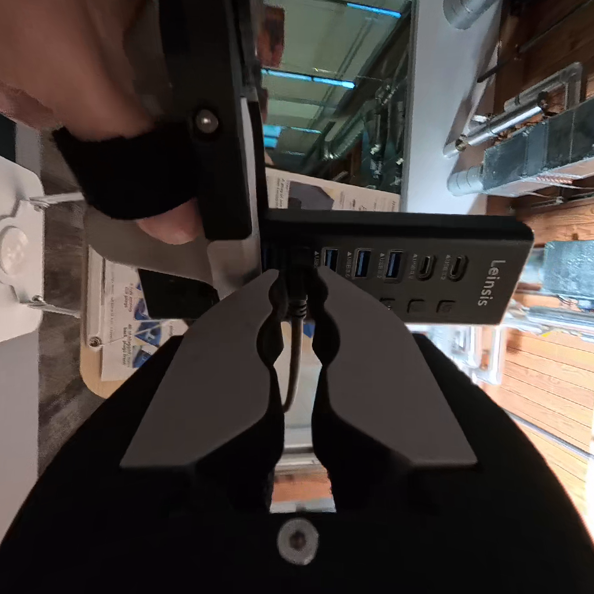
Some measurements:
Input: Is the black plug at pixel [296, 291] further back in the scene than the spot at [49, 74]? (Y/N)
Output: Y
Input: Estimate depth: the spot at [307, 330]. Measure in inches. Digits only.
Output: 17.4
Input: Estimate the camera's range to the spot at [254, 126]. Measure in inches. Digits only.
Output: 5.6
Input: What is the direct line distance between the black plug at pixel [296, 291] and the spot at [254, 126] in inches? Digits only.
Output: 2.7
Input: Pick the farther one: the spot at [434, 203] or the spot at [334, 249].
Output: spot at [434, 203]
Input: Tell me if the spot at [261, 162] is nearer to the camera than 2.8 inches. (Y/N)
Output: N
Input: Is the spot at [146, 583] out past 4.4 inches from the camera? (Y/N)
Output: N
